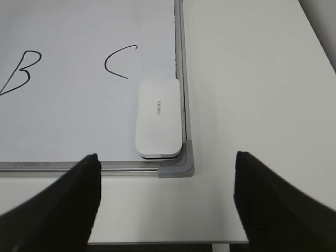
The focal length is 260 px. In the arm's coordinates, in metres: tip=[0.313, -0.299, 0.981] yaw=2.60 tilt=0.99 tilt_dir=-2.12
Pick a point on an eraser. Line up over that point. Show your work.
Eraser: at (158, 118)
Spot straight below the gripper: (162, 235)
Offset right in the image: about -0.004 m
Offset up in the image: about 0.139 m
Image right, in the arm's axes = (cos(yaw), sin(yaw)) = (cos(2.60), sin(2.60)) = (-0.857, 0.516)
Image up, in the arm's axes = (-sin(yaw), cos(yaw)) = (-0.516, -0.857)
Move = offset right * image right + offset up * image up = -0.004 * (-0.857, 0.516) + 0.139 * (-0.516, -0.857) = (-0.068, -0.121) m
Target = tip + move = (0.313, -0.299) + (-0.068, -0.121) = (0.245, -0.420) m
Length of the move = sqrt((-0.068)^2 + (-0.121)^2) = 0.139 m
Lined up to begin with (within 0.02 m)? 0.139 >= 0.02, so no
